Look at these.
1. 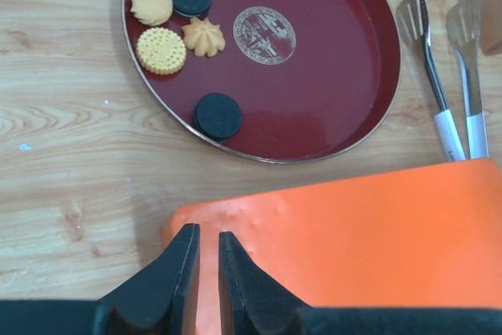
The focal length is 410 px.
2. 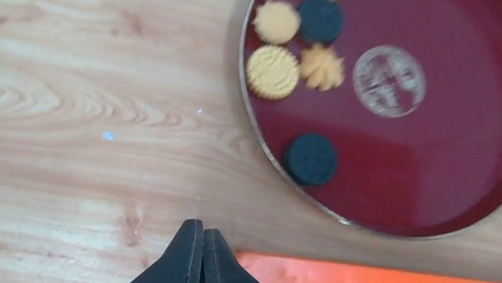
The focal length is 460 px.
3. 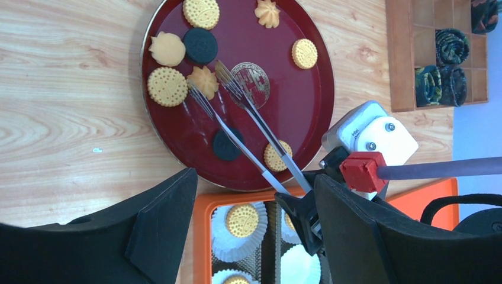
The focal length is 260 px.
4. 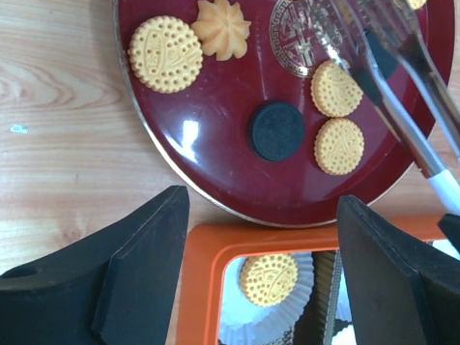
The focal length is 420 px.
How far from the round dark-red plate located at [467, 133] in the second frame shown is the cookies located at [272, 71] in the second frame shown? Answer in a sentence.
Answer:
The cookies located at [272, 71] in the second frame shown and the round dark-red plate located at [467, 133] in the second frame shown are 20.3cm apart.
